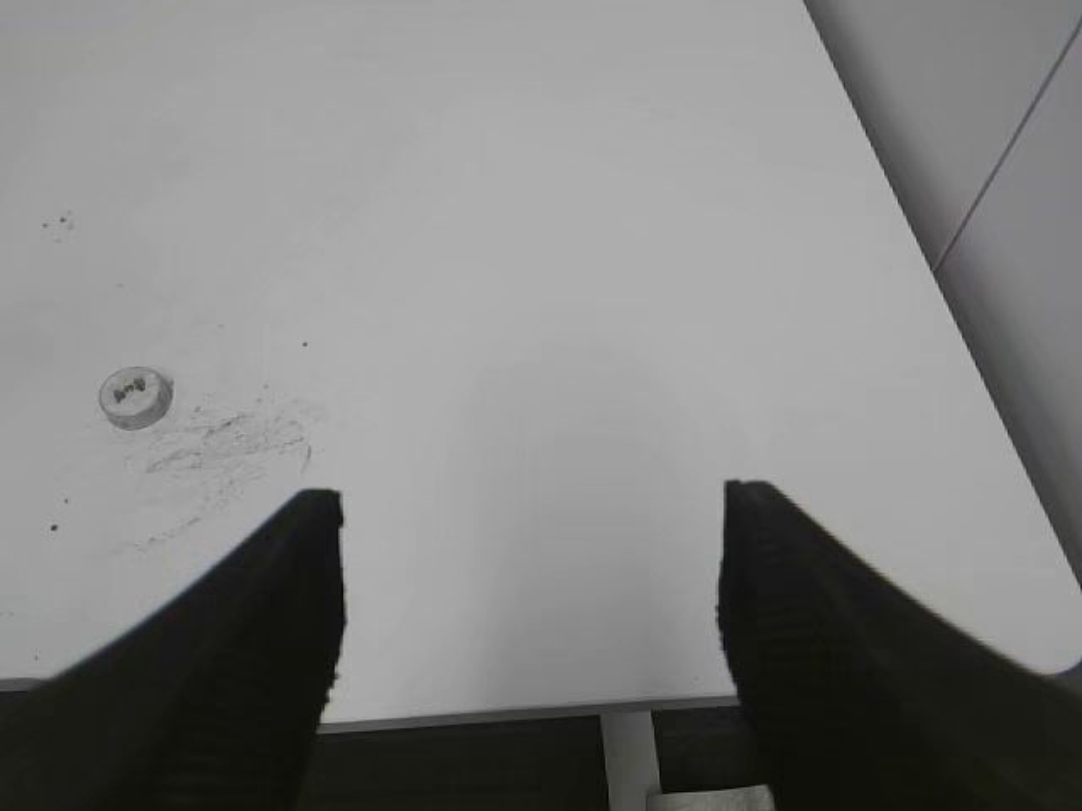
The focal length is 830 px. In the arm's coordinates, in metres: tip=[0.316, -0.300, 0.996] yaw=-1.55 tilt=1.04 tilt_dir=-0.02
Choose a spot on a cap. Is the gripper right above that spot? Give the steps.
Cap: pixel (136, 396)
Spot straight below the gripper: (486, 801)
Gap right in the image ≈ -0.168 m
Gap up in the image ≈ 0.175 m
Image right, in the arm's axes = (cos(yaw), sin(yaw)) = (cos(-1.55), sin(-1.55)) = (0.021, -1.000)
Image up, in the arm's axes = (-sin(yaw), cos(yaw)) = (1.000, 0.021)
Move = gap right × image right + gap up × image up = -0.168 × (0.021, -1.000) + 0.175 × (1.000, 0.021) = (0.171, 0.172) m
Target = tip + move = (0.316, -0.300) + (0.171, 0.172) = (0.487, -0.128) m
Length of the move = √(0.171² + 0.172²) = 0.243 m
Lined up (within 0.02 m)? 0.243 ≥ 0.02, so no
